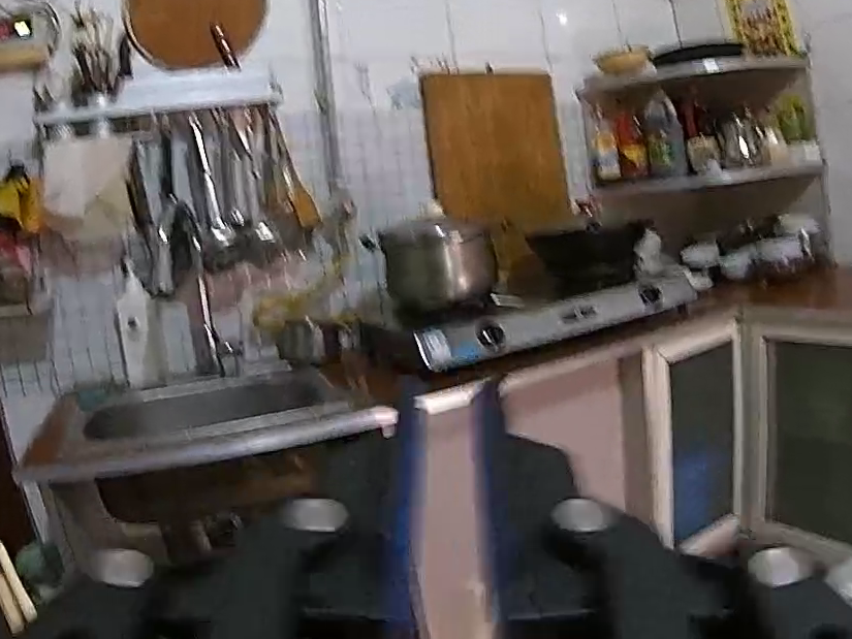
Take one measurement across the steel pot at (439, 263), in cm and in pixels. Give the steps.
True size ≈ 22.7 cm
Opposite edges: (385, 272), (493, 251)
Size in the image = √((493 − 385)² + (272 − 251)²) = 110 px
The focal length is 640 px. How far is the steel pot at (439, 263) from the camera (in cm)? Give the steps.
Depth = focal length × true size / size in the image = 640 × 22.7 / 110 = 132.1 cm
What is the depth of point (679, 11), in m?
2.135
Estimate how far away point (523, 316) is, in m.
1.215
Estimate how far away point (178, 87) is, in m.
1.365
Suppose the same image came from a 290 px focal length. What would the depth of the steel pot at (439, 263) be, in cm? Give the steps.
Depth = focal length × true size / size in the image = 290 × 22.7 / 110 = 59.8 cm
